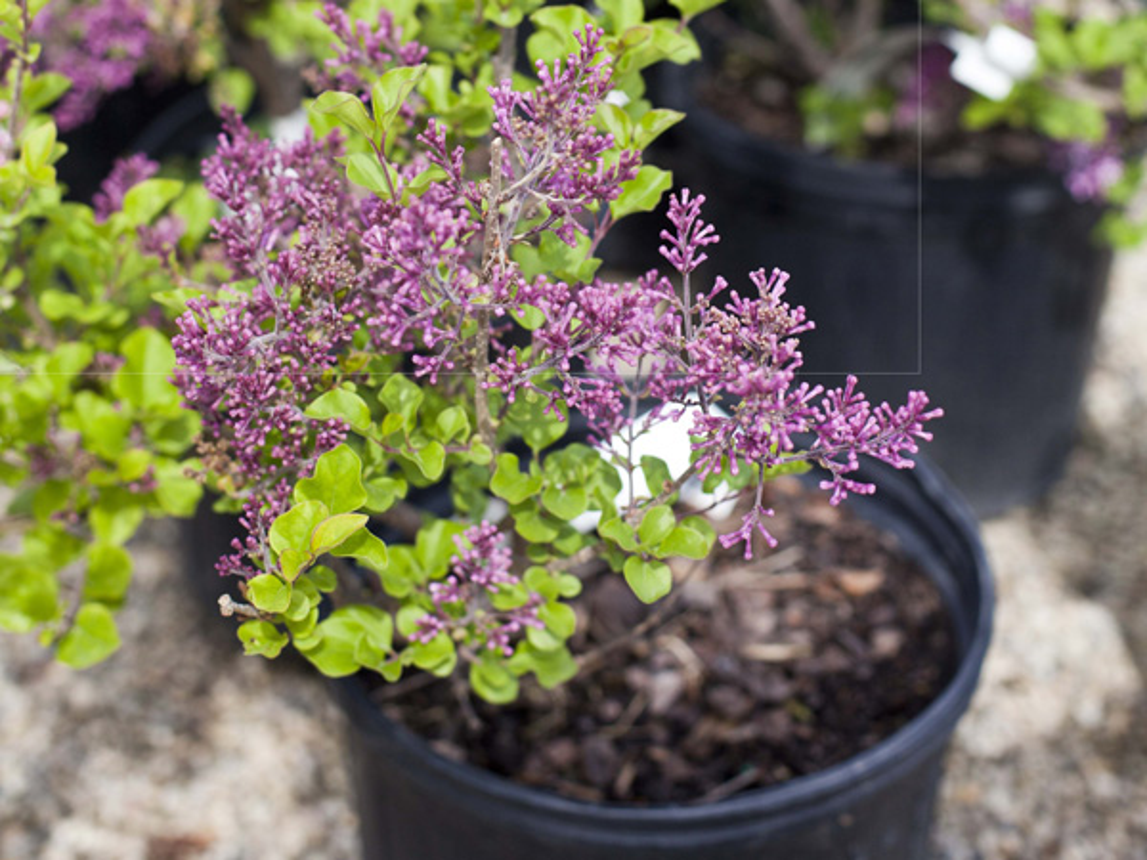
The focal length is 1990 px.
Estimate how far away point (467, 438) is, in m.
0.649
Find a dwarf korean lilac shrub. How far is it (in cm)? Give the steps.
Location: (484, 381)
Edges: (180, 375), (926, 398)
Span in pixels = √((926 − 180)² + (398 − 375)²) = 746 px
True span ≈ 23.4 cm
Distance from the camera = focal length × true span / span in pixels = 1990 × 23.4 / 746 = 62.4 cm
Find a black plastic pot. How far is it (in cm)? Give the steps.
Location: (914, 287)
Edges: (662, 100), (1079, 394)
Span in pixels = √((1079 − 662)² + (394 − 100)²) = 510 px
True span ≈ 28.1 cm
Distance from the camera = focal length × true span / span in pixels = 1990 × 28.1 / 510 = 109.6 cm
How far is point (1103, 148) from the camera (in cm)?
102.0
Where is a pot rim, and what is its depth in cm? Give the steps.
Location: (761, 797)
Edges: (423, 774), (985, 648)
Span in pixels = √((985 − 423)² + (774 − 648)²) = 576 px
True span ≈ 21.2 cm
Distance from the camera = focal length × true span / span in pixels = 1990 × 21.2 / 576 = 73.2 cm
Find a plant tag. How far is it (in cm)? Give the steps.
Location: (673, 457)
Edges: (570, 520), (727, 415)
Span in pixels = √((727 − 570)² + (520 − 415)²) = 189 px
True span ≈ 6.9 cm
Distance from the camera = focal length × true span / span in pixels = 1990 × 6.9 / 189 = 72.7 cm
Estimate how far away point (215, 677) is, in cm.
109.2
